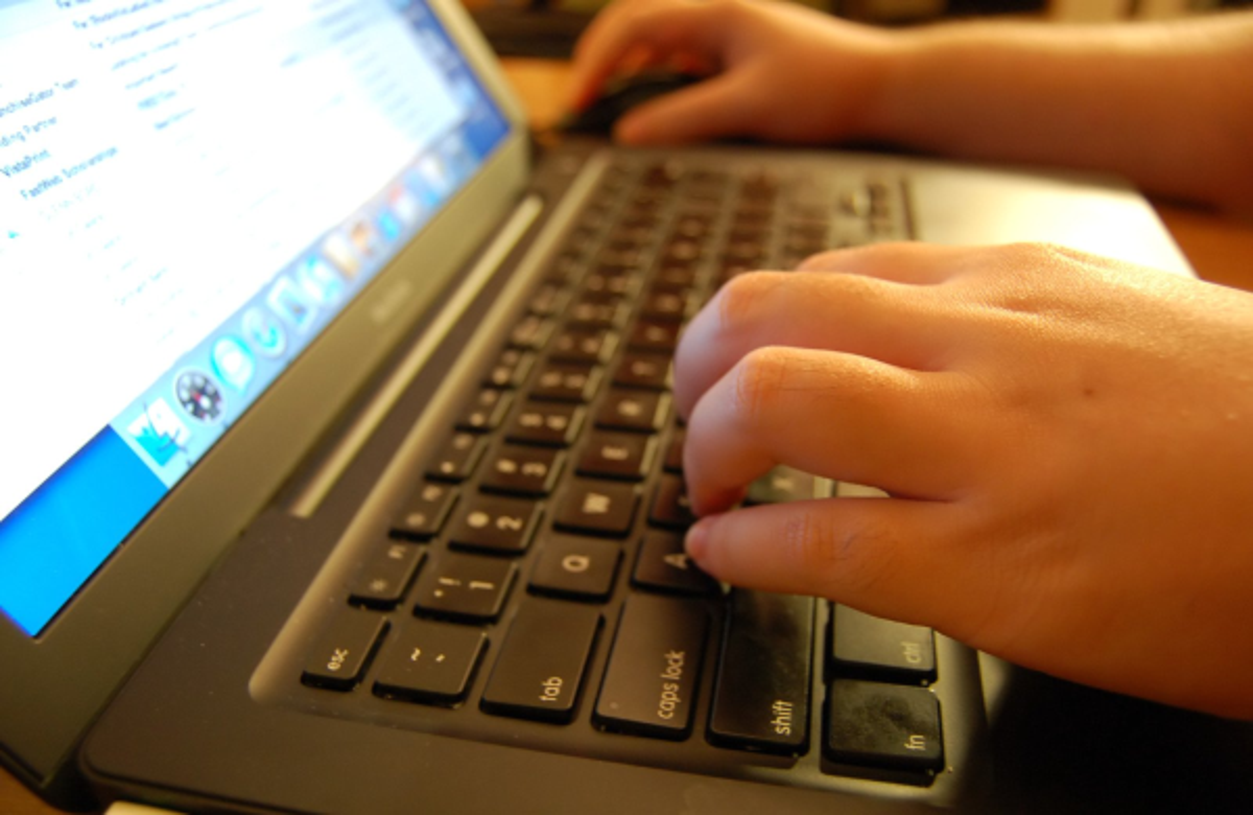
greater camera distance (the laptop hinge near (416, 358), the black keyboard near (606, 527))	The laptop hinge.
